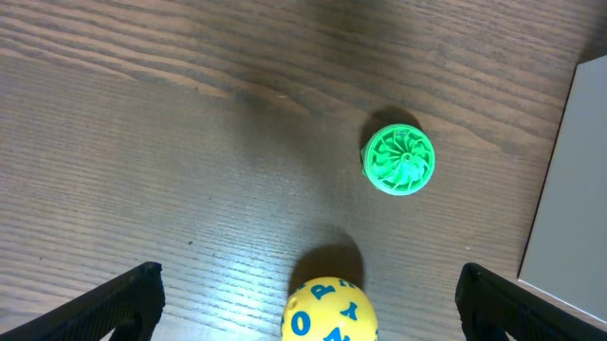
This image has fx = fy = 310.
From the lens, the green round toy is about 9 in away.
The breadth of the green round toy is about 2 in.
